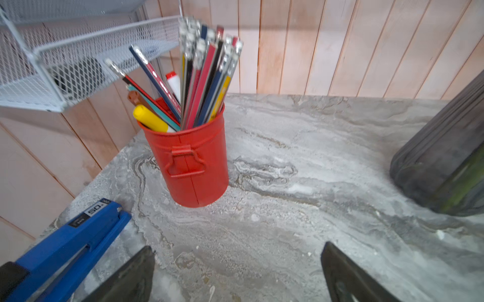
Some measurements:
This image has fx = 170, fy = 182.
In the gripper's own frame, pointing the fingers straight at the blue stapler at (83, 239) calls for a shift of 162 millimetres to the left and 67 millimetres down.
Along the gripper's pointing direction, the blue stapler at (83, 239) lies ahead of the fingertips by 58 millimetres.
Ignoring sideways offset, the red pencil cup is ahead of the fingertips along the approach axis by 87 millimetres.
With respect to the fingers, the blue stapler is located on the left.
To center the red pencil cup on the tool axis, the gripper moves 46 millimetres to the left and 15 millimetres up.
